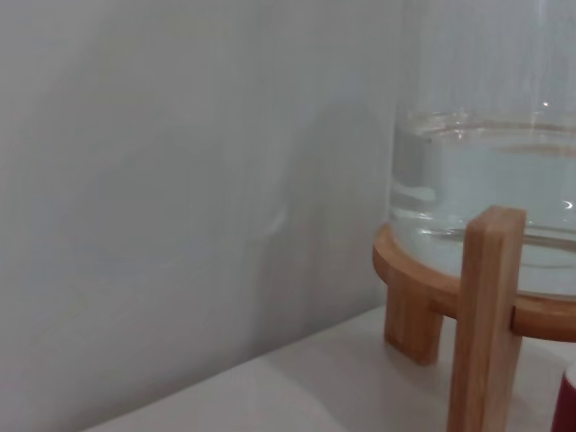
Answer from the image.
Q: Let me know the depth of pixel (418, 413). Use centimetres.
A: 35.2 cm or so.
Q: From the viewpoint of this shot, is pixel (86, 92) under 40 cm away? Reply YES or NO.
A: YES
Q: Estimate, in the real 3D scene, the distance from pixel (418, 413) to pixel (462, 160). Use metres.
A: Roughly 0.158 m.
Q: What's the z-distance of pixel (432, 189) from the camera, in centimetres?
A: 27.9 cm.
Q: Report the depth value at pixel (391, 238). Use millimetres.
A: Maybe 321 mm.
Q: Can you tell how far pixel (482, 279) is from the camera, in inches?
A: About 9.1 in from the camera.
